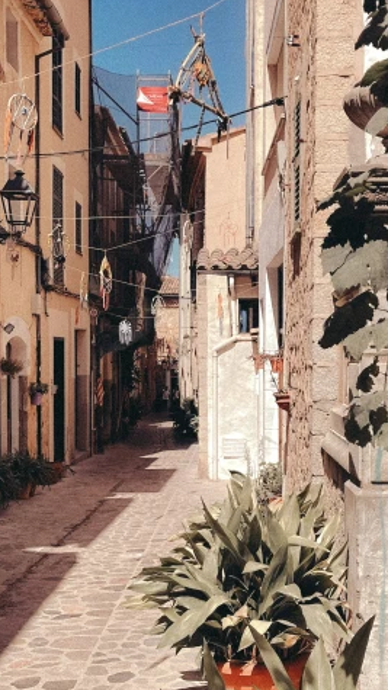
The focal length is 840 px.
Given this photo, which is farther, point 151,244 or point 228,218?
point 151,244

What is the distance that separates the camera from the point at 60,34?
1821cm

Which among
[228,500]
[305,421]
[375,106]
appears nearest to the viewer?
[375,106]

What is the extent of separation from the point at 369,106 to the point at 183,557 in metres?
3.34

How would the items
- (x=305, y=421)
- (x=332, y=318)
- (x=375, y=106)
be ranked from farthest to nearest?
(x=305, y=421)
(x=375, y=106)
(x=332, y=318)

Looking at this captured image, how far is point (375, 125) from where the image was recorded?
91.1 inches

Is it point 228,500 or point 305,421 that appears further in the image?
point 305,421

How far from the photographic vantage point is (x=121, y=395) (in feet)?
97.7

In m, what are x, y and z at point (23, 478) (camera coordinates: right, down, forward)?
(-2.78, 2.19, 13.85)

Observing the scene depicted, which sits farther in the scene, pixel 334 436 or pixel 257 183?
pixel 257 183

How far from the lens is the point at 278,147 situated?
10175 mm

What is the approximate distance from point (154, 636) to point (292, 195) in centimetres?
435

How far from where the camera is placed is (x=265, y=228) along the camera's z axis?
1222cm

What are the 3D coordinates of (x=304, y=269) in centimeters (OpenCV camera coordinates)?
(95, -64, 724)

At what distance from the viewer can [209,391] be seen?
16.6 m

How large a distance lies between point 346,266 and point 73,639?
5096 mm

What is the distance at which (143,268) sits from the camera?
35651 mm

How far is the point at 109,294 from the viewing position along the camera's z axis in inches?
992

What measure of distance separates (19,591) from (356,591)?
4.18 meters

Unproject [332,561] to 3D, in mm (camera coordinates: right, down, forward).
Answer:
(841, 1319, 5064)

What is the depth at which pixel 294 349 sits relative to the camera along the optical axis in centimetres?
831

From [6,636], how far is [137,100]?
2215cm

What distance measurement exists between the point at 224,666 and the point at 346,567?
3.20 ft
